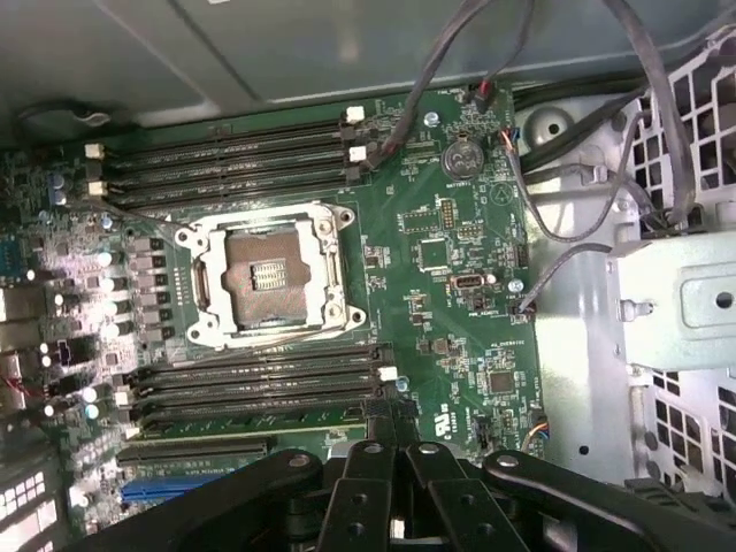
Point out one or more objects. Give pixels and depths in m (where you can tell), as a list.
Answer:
- empty CPU socket [268,277]: 0.255 m
- thin green strip [247,430]
- metal drive cage [679,300]: 0.163 m

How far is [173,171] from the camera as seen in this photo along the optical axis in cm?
25.7

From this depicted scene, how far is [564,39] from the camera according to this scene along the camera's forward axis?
0.685 ft

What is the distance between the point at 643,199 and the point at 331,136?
0.551 ft

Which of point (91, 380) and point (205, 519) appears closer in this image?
point (205, 519)

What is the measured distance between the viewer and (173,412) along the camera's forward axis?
0.860 ft

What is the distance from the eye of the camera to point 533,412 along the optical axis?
0.249 meters

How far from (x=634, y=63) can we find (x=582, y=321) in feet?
0.471

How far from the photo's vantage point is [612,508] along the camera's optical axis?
8.3cm

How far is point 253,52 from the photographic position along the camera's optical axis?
192mm

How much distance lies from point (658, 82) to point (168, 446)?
295mm

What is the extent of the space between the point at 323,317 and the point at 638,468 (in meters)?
0.205

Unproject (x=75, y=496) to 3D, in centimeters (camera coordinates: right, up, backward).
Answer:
(-17.7, -13.1, -27.2)

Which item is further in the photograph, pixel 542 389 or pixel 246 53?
pixel 542 389

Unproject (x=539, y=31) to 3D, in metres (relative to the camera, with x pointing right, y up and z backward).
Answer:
(0.077, 0.111, -0.198)

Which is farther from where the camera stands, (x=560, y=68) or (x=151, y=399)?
(x=151, y=399)

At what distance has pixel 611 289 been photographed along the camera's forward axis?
174 millimetres

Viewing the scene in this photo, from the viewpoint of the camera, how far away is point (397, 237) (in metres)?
0.251
